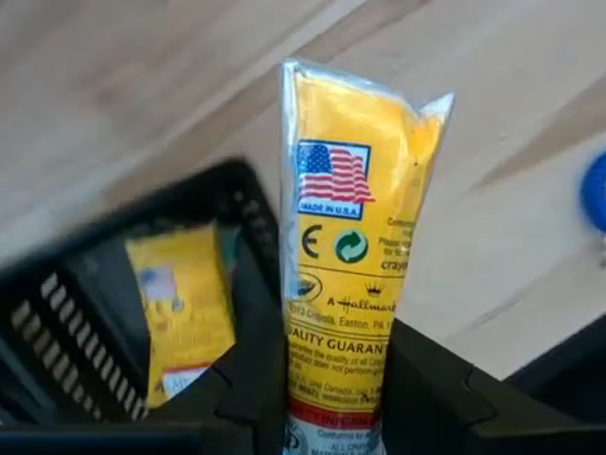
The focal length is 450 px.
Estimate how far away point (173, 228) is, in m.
0.18
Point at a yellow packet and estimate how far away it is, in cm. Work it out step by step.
Position in the image: (174, 258)
Edges: (147, 320), (229, 309)
Apparent span = √((229 − 147)² + (320 − 309)²) = 83 px
Real span ≈ 3.6 cm
Distance from the camera = focal length × real span ÷ apparent span = 450 × 3.6 ÷ 83 = 19.5 cm
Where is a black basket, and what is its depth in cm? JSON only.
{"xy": [50, 320], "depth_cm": 18.8}
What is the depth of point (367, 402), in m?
0.08
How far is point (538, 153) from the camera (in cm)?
22.8
